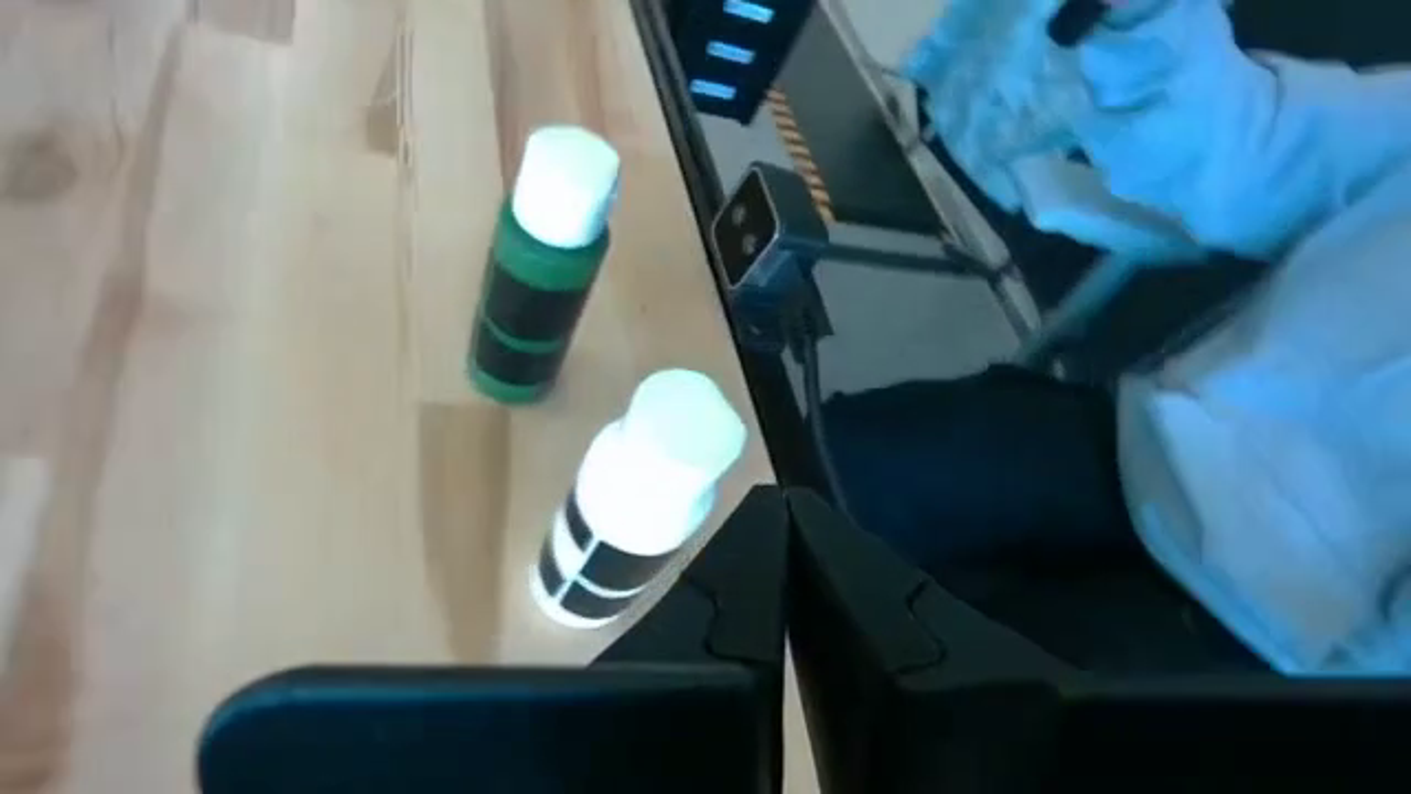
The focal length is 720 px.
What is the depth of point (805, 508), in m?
0.095
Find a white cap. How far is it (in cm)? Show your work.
Location: (565, 186)
Endpoints: (550, 243), (582, 128)
Span in pixels = sqrt((582 - 550)^2 + (243 - 128)^2) = 119 px
True span: about 3.4 cm
Distance from the camera = focal length * true span / span in pixels = 720 * 3.4 / 119 = 20.6 cm
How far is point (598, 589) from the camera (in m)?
0.196
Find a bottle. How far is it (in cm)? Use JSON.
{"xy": [658, 459], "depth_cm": 15.6}
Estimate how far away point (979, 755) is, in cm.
4.3
